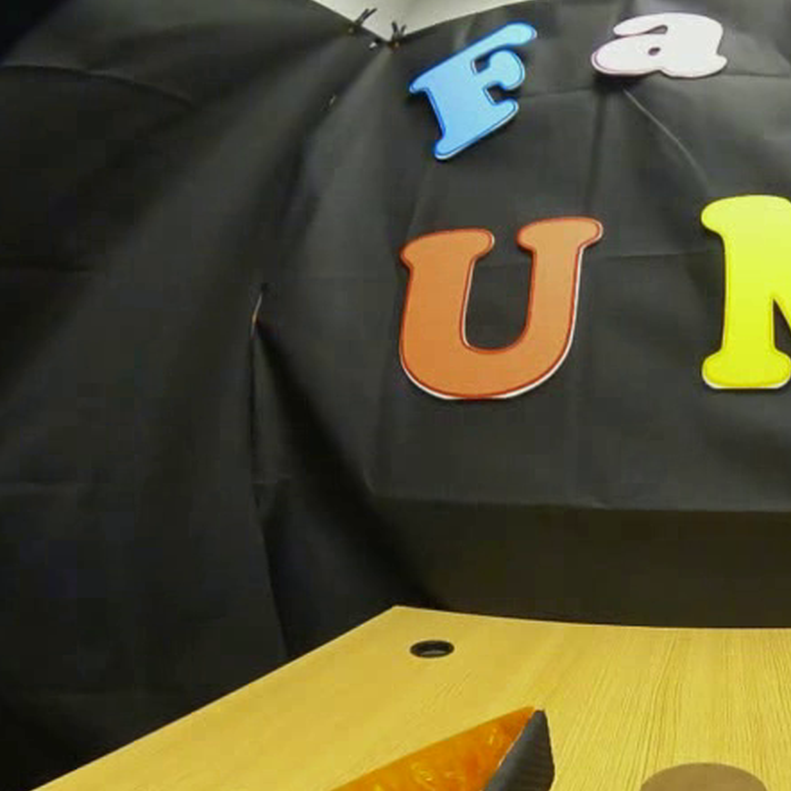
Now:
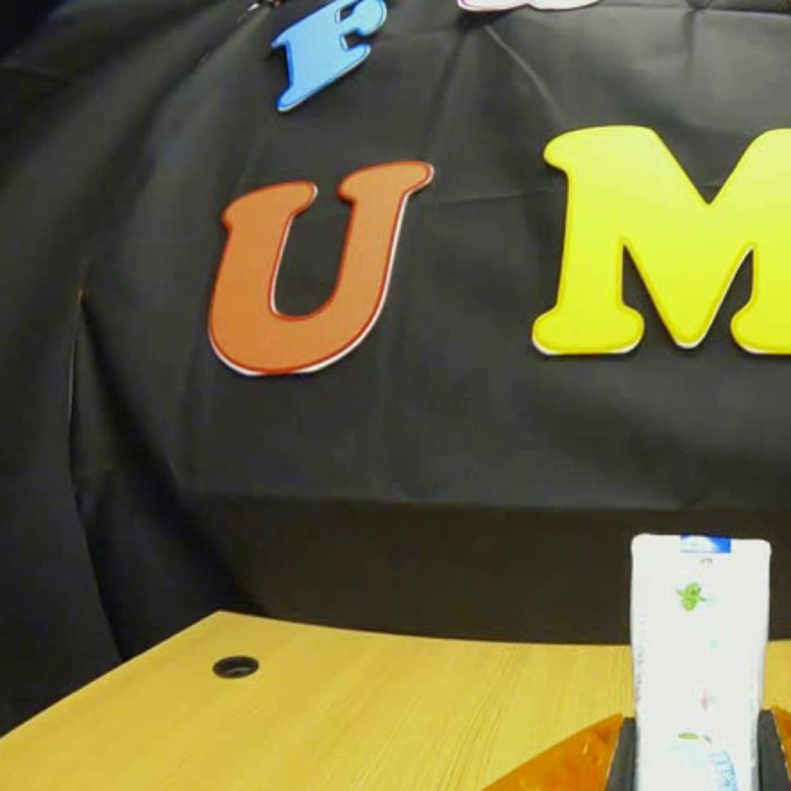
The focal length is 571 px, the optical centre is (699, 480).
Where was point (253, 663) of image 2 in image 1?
[447, 645]
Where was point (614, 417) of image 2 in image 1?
[769, 439]
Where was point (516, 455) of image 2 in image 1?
[691, 469]
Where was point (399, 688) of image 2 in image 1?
[592, 658]
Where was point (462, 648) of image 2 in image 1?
[636, 630]
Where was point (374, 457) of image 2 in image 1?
[567, 469]
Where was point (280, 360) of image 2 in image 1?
[477, 387]
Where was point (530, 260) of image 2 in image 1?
[695, 310]
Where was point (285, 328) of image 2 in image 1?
[480, 359]
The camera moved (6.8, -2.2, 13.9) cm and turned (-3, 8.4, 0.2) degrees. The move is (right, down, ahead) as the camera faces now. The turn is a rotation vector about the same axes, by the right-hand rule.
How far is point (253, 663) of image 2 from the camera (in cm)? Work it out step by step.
In image 1: (447, 645)
Lens distortion: too large to triangulate
Estimated depth ≈ 40.4 cm
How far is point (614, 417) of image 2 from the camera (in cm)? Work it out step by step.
In image 1: (769, 439)
Lens distortion: too large to triangulate
Estimated depth ≈ 54.7 cm
